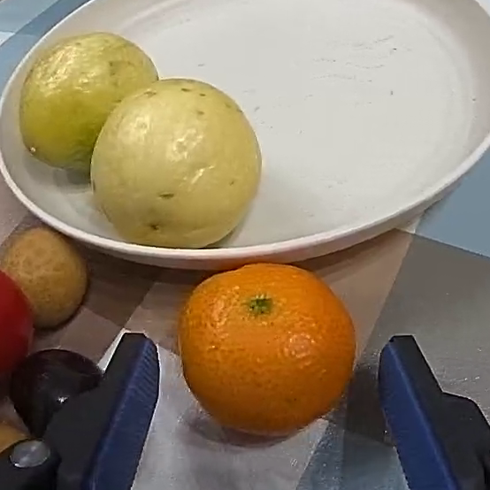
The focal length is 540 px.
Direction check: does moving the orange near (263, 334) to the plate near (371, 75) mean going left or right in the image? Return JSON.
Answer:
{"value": "right"}
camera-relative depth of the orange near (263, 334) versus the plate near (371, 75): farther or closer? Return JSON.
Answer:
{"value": "closer"}
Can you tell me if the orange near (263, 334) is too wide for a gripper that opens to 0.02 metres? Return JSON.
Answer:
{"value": true}
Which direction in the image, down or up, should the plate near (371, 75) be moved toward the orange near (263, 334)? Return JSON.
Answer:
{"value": "down"}
